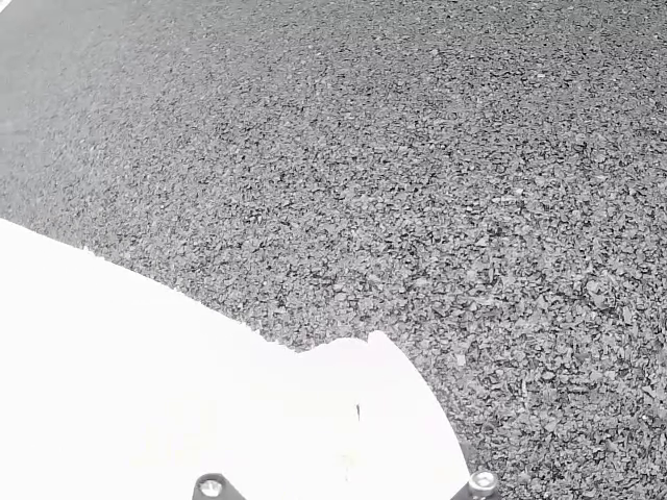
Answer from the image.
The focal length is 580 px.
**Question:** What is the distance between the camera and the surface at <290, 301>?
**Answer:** 13.6 centimetres

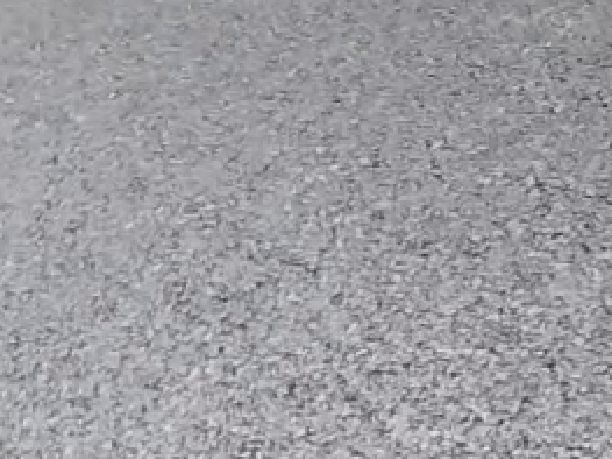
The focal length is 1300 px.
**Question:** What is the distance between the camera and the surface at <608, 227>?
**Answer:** 23.0 centimetres

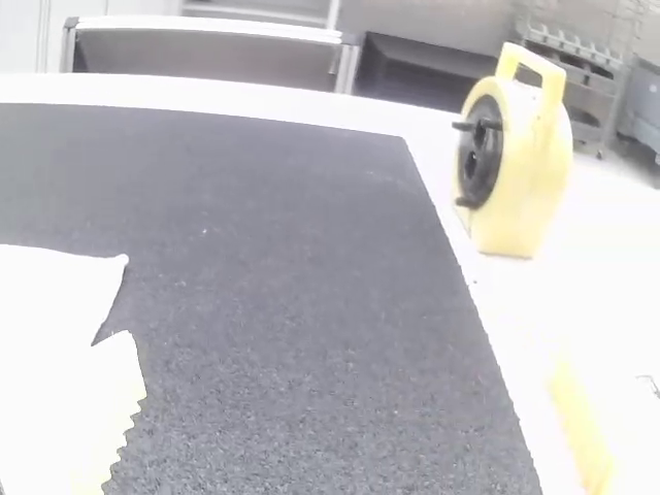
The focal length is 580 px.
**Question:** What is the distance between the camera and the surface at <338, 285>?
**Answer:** 49.4 centimetres

